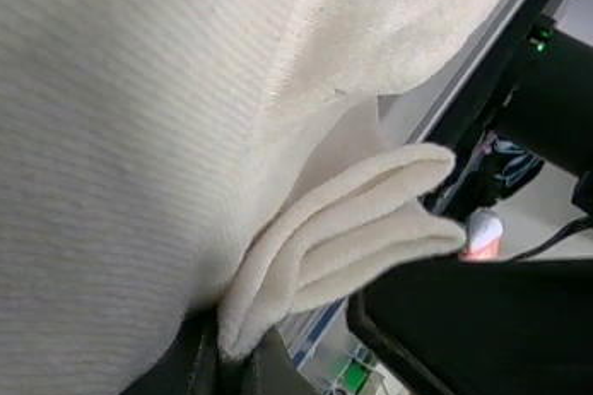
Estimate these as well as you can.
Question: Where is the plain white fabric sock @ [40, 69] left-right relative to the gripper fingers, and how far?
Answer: Left by 0.7 in

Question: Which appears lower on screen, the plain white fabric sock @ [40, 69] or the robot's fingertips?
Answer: The robot's fingertips

